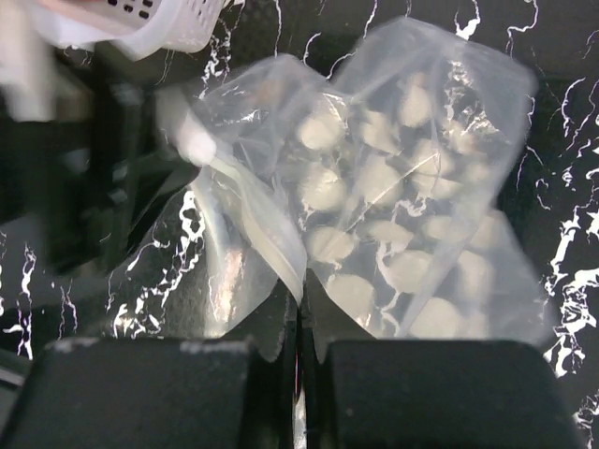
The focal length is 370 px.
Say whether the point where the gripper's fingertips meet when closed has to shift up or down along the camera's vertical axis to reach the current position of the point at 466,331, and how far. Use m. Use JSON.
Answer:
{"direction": "down", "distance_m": 0.058}

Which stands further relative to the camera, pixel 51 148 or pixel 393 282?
pixel 393 282

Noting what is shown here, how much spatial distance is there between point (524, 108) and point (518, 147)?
0.027 m

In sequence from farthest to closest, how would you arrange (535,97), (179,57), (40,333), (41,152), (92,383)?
1. (40,333)
2. (179,57)
3. (535,97)
4. (41,152)
5. (92,383)

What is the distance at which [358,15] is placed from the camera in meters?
0.275

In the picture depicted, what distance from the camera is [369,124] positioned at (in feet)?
0.924

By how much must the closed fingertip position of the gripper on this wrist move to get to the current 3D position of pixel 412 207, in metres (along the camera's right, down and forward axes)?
(0.085, -0.036, 0.130)

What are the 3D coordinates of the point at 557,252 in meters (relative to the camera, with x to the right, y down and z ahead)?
(0.185, 0.017, 0.263)

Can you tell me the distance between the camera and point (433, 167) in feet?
0.900

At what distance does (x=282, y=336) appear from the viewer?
81 millimetres

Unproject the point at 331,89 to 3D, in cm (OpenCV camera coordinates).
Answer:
(2.2, -10.8, 28.5)

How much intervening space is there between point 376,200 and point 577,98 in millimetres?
154

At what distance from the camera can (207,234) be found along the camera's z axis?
0.313m

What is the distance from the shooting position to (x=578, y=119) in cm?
25.4

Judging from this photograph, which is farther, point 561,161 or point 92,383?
point 561,161

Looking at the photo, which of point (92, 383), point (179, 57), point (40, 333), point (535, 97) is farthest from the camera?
point (40, 333)

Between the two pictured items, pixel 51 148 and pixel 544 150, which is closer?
pixel 51 148

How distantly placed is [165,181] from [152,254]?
0.561 ft

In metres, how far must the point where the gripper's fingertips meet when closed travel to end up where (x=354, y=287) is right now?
0.148

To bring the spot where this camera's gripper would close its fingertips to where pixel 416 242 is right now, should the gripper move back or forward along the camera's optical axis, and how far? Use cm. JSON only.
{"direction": "forward", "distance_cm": 13.1}

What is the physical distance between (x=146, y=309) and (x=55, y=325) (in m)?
0.102

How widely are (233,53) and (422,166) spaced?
17.6 cm

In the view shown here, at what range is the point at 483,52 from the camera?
10.28 inches

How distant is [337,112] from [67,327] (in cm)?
32.0

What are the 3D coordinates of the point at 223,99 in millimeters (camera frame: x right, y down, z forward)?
(-66, -106, 300)

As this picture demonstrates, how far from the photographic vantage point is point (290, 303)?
0.340ft

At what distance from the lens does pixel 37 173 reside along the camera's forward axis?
0.106 metres
